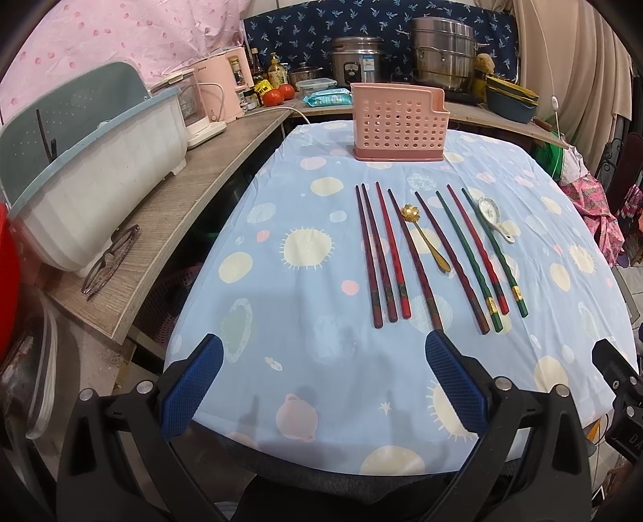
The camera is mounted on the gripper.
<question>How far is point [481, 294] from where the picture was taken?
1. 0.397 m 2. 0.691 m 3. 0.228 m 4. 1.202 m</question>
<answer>3</answer>
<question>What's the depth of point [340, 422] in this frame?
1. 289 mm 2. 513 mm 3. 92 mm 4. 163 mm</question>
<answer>4</answer>
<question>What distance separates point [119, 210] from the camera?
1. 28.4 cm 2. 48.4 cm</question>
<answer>1</answer>
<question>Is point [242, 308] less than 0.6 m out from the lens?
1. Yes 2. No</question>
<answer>1</answer>
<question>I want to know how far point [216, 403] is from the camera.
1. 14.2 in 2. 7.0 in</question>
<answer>2</answer>
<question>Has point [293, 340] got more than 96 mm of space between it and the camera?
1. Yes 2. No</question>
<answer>1</answer>
